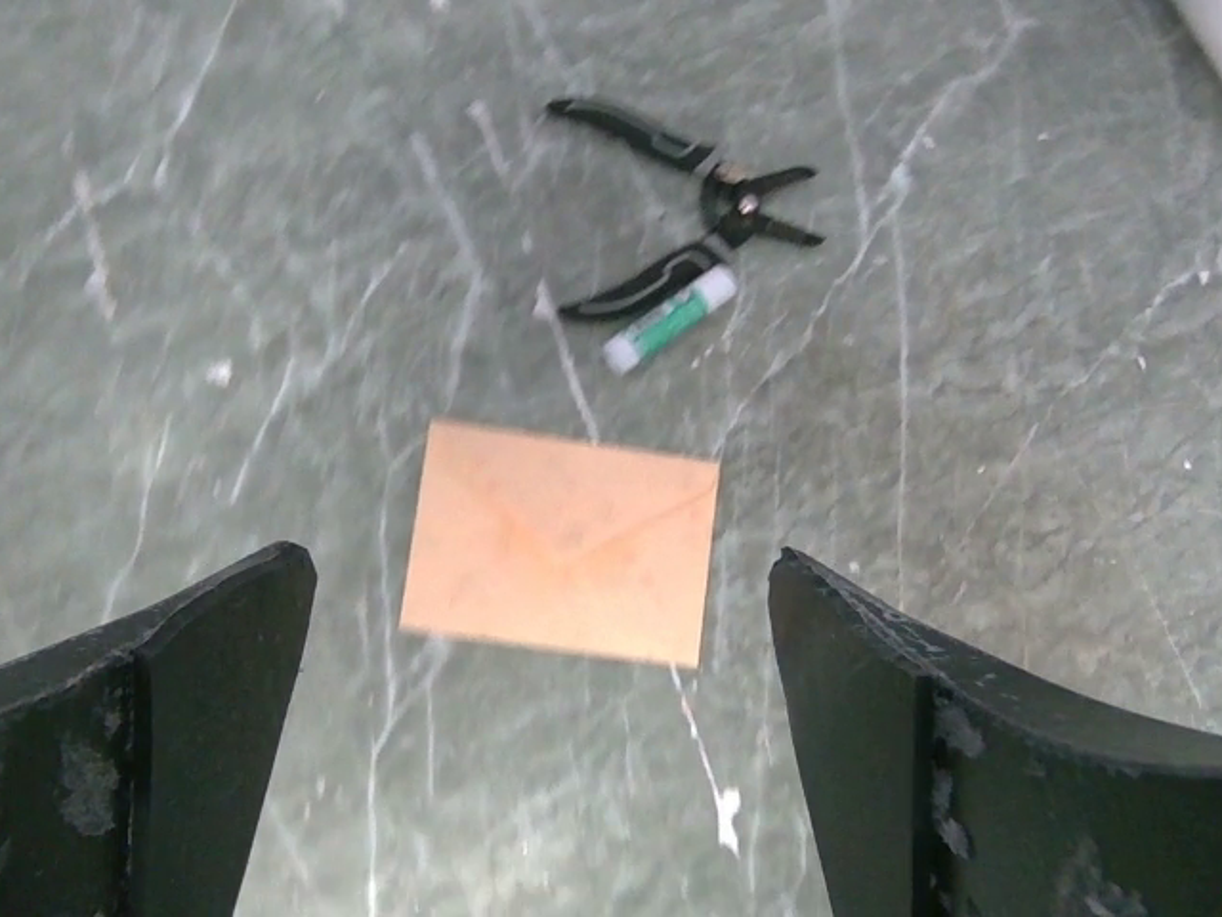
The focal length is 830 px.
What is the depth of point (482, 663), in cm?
43.6
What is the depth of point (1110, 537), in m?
0.484
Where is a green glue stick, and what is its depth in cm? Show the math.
Location: (678, 314)
Edge pixels: (607, 364), (732, 275)
Size in pixels = √((732 - 607)² + (364 - 275)²) = 153 px
Real size ≈ 8.6 cm
Depth = focal length × real size / size in pixels = 830 × 8.6 / 153 = 46.7 cm
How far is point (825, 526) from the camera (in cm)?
46.6
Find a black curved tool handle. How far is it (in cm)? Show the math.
Location: (684, 153)
Edge pixels: (562, 99), (703, 162)
Size in pixels = √((703 - 562)² + (162 - 99)²) = 154 px
Real size ≈ 8.9 cm
Depth = focal length × real size / size in pixels = 830 × 8.9 / 154 = 48.0 cm
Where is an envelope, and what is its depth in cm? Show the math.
Location: (566, 526)
Edge pixels: (416, 523), (706, 567)
Size in pixels = √((706 - 416)² + (567 - 523)²) = 293 px
Real size ≈ 15.9 cm
Depth = focal length × real size / size in pixels = 830 × 15.9 / 293 = 45.0 cm
